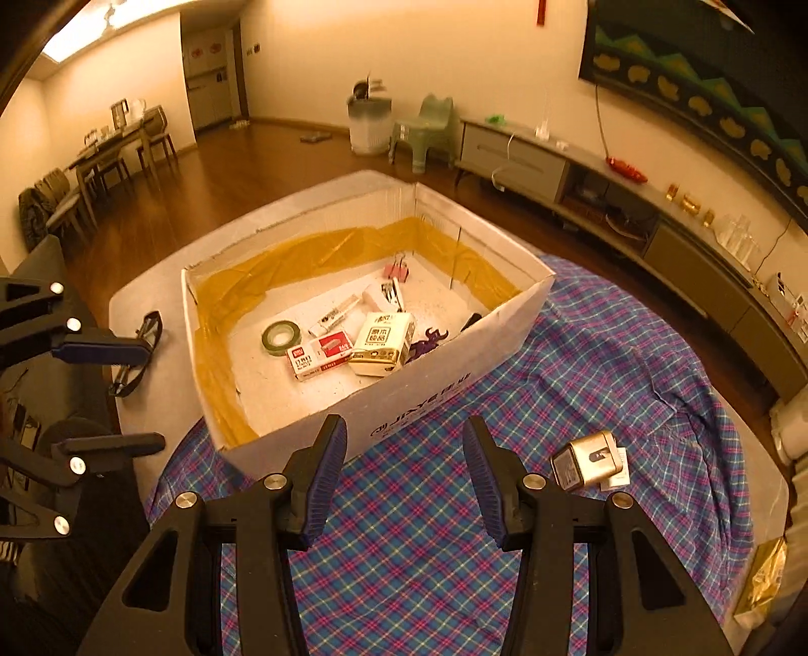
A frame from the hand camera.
Who's farther from the camera here, the plaid cloth at x=580, y=379 or the white cardboard box at x=430, y=383?
That's the plaid cloth.

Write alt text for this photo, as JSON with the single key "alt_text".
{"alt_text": "Black gripper jaws over a plaid cloth, facing an open white box of small items in a living room"}

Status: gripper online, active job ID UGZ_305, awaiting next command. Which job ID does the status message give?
UGZ_305

Work out how long the staple box at x=317, y=356 is. Answer in inches.
It measures roughly 2.8 in.

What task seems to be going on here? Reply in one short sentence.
A gripper seems to be sorting or picking up small items in and around an open box.

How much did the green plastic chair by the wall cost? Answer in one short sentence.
The photo can't show what the chair cost, so I can't tell.

